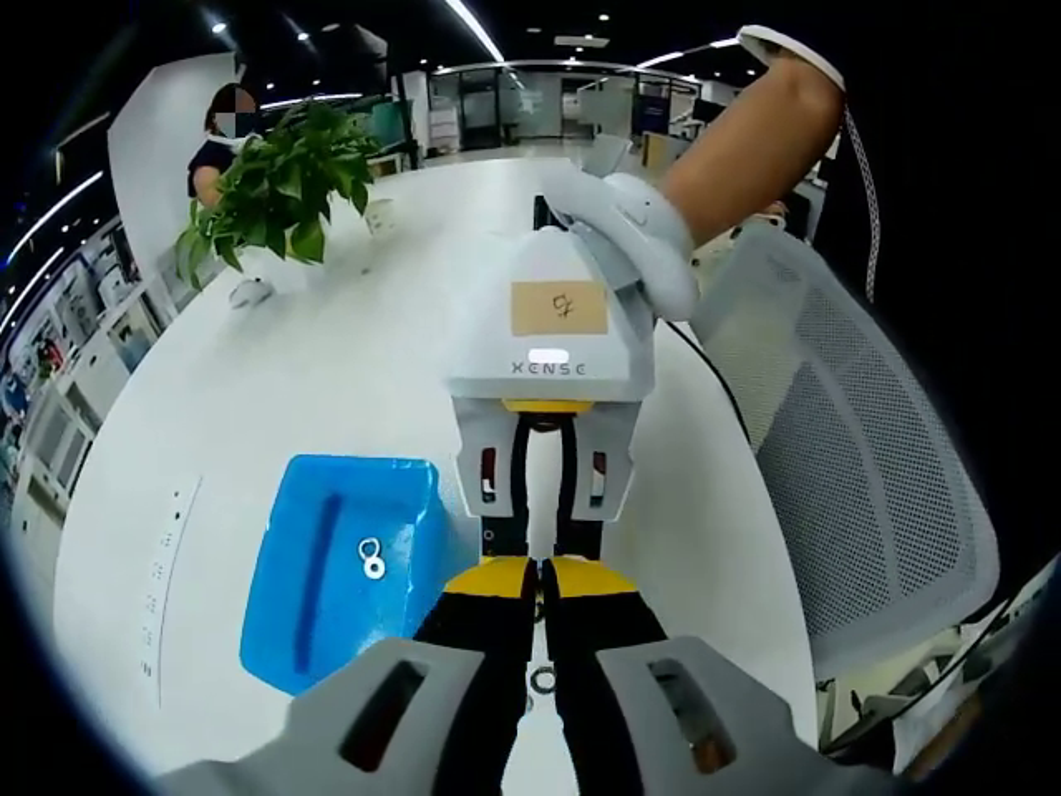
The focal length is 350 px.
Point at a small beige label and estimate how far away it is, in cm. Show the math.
Location: (547, 307)
Endpoints: (512, 309), (607, 307)
Apparent size = sqrt((607 - 512)^2 + (309 - 307)^2) = 95 px
Actual size ≈ 2.5 cm
Depth = focal length * actual size / apparent size = 350 * 2.5 / 95 = 9.2 cm
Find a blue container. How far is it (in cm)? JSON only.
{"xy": [315, 606], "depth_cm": 18.3}
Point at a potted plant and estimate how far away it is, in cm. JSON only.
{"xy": [282, 178], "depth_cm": 30.9}
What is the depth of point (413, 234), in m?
0.650
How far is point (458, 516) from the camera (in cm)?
24.4
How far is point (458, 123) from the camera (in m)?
4.791
